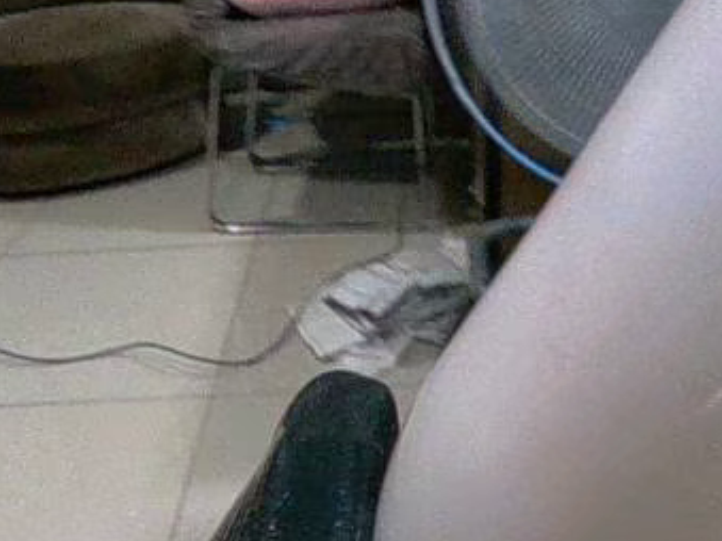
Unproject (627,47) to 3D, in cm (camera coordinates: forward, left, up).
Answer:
(71.2, -21.8, 18.2)

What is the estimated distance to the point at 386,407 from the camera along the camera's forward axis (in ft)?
0.253

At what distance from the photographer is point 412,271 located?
127.6 cm

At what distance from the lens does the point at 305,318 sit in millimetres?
1324

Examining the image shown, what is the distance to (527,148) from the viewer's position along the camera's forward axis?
0.751m

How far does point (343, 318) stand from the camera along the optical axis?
1.285 meters

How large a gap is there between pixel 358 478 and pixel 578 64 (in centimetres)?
70.5

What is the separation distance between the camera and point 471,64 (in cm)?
74.5

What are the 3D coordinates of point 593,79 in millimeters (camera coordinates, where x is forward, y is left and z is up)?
(721, -193, 157)

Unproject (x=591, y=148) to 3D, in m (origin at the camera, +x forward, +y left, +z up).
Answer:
(0.063, -0.017, 0.009)

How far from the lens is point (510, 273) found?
0.062 metres

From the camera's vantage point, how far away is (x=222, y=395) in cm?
118.7

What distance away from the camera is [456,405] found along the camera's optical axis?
0.198 ft
